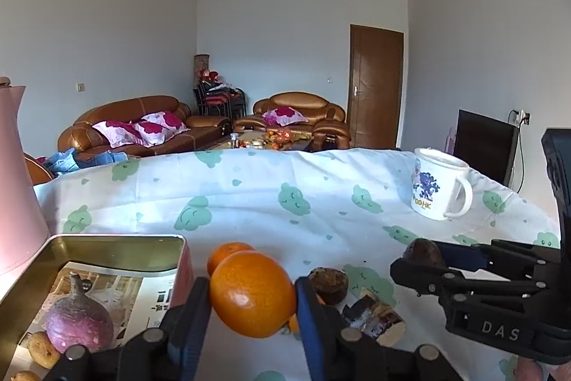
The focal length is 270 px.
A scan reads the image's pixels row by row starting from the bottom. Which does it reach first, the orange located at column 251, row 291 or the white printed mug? the orange
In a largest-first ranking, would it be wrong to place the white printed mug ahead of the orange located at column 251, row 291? no
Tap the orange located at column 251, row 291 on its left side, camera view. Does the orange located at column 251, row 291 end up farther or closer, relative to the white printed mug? closer
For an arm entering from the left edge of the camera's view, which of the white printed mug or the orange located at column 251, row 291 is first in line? the orange
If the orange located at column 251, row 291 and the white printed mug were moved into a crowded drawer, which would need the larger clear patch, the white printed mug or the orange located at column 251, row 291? the white printed mug
